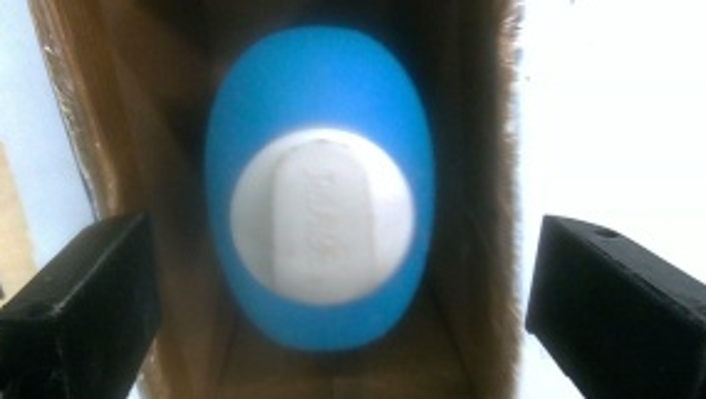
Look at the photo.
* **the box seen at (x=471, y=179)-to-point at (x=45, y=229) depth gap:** 154 millimeters
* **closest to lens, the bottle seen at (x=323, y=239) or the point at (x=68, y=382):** The point at (x=68, y=382)
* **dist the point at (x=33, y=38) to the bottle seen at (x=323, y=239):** 247 millimeters
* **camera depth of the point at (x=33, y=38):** 269 millimeters
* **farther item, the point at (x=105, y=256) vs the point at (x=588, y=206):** The point at (x=588, y=206)
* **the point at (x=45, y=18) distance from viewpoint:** 107 millimeters
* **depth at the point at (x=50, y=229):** 296 millimeters
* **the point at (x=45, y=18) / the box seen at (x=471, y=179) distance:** 105 millimeters
